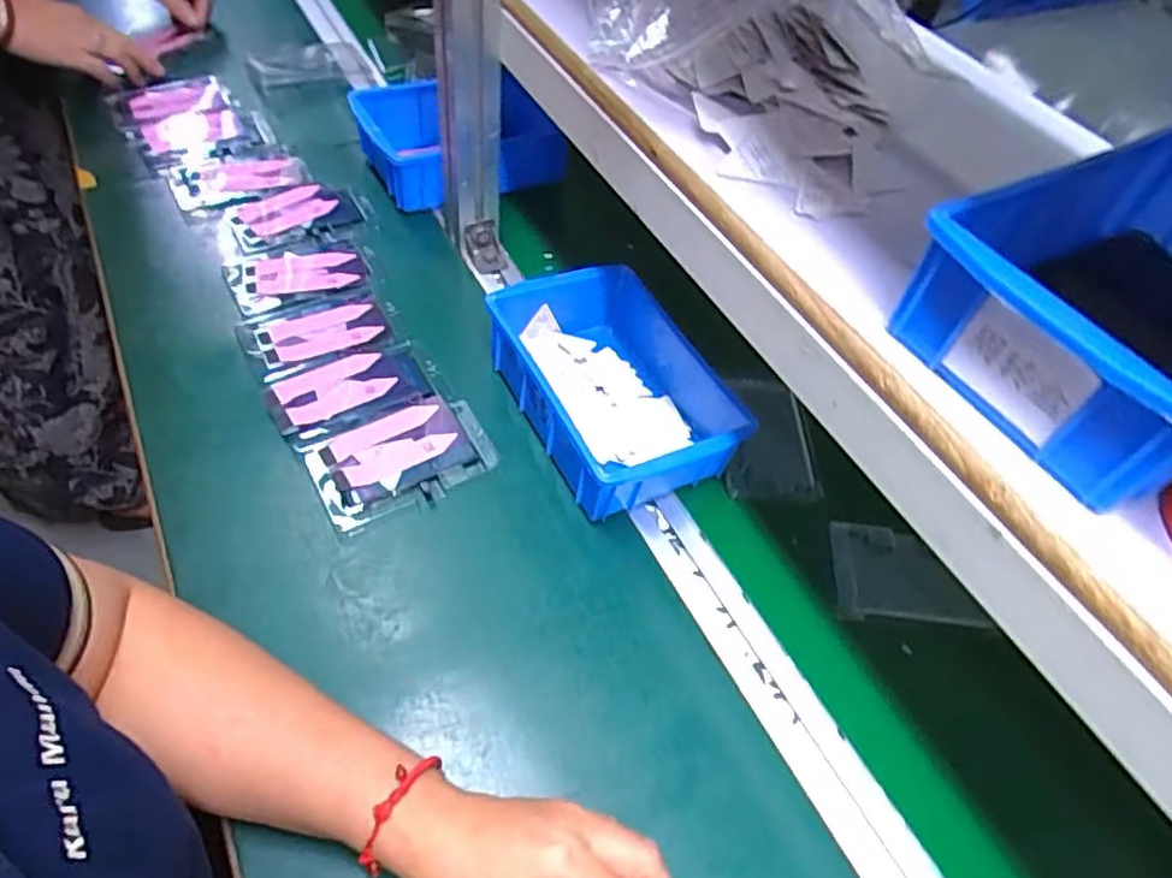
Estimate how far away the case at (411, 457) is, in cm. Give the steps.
Opposite edges: (320, 499), (484, 429)
Actual size: about 13.3 cm
Size in pixels = sqrt((484 - 320)^2 + (499 - 429)^2) = 178 px
Focal length: about 730 px
Depth = focal length * actual size / size in pixels = 730 * 13.3 / 178 = 54.5 cm
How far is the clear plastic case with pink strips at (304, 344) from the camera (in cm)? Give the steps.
Opposite edges: (246, 356), (379, 307)
Actual size: about 12.0 cm
Size in pixels = sqrt((379 - 246)^2 + (356 - 307)^2) = 142 px
Depth = focal length * actual size / size in pixels = 730 * 12.0 / 142 = 61.7 cm
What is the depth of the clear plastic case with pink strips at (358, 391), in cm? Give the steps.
Opposite edges: (273, 420), (415, 361)
Actual size: about 12.2 cm
Size in pixels = sqrt((415 - 273)^2 + (420 - 361)^2) = 154 px
Depth = focal length * actual size / size in pixels = 730 * 12.2 / 154 = 57.8 cm
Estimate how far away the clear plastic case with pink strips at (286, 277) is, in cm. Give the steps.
Opposite edges: (231, 294), (361, 256)
Actual size: about 12.2 cm
Size in pixels = sqrt((361 - 231)^2 + (294 - 256)^2) = 135 px
Depth = focal length * actual size / size in pixels = 730 * 12.2 / 135 = 66.0 cm
